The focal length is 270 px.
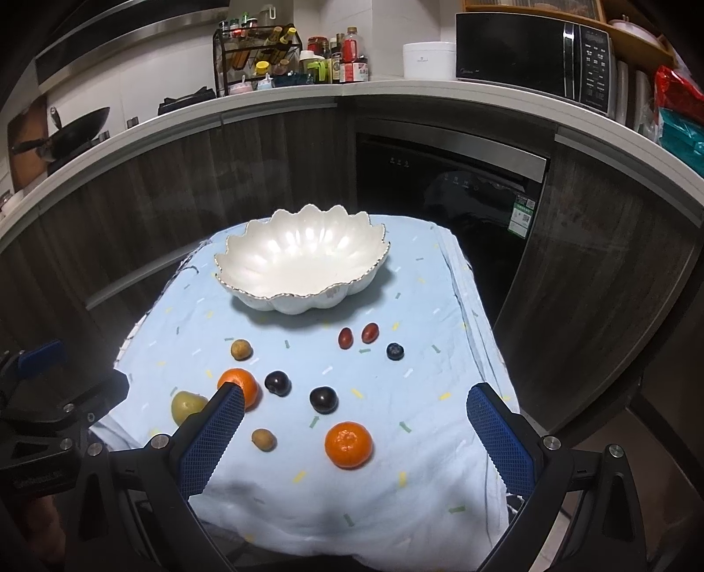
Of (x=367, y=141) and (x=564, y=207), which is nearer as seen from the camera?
(x=564, y=207)

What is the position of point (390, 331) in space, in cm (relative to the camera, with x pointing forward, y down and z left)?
(36.2, 3.4, -4.7)

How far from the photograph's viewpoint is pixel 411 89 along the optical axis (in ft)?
1.496

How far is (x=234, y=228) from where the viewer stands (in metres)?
0.613

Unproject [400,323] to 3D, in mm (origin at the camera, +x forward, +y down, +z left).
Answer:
(371, 24, -62)

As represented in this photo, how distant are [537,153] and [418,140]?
0.300 metres

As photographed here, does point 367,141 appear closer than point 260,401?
No

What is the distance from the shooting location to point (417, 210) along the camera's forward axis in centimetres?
68.5

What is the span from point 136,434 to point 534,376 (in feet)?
2.592

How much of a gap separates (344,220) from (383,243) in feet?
0.405

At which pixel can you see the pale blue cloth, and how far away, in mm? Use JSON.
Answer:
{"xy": [396, 493], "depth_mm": 204}

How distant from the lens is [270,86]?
0.671 meters

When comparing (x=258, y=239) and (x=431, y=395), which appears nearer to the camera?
(x=431, y=395)

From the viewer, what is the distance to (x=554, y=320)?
1.503ft

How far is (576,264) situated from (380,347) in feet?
1.296

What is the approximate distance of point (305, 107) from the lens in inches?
24.51

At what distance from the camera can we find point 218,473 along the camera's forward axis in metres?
0.217

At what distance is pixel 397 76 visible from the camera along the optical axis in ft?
2.352
